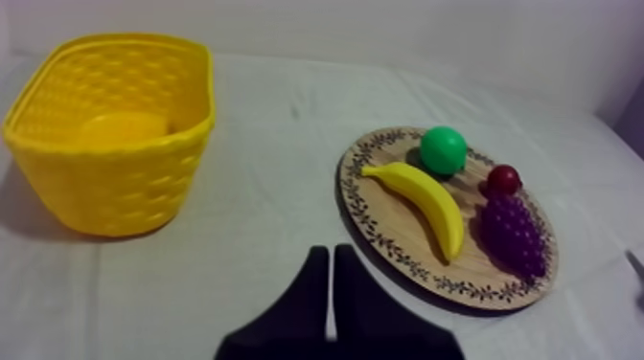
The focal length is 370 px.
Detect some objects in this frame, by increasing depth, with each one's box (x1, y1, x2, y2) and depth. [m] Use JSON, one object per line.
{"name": "purple toy grapes", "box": [481, 194, 546, 281], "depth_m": 0.388}
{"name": "yellow toy banana", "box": [361, 162, 464, 261], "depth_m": 0.398}
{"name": "round wooden plate", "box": [339, 127, 558, 310], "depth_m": 0.400}
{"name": "yellow plastic basket", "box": [3, 34, 215, 236], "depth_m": 0.402}
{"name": "green ball", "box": [420, 126, 468, 175], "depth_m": 0.472}
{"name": "small red ball", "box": [488, 165, 522, 195], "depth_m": 0.477}

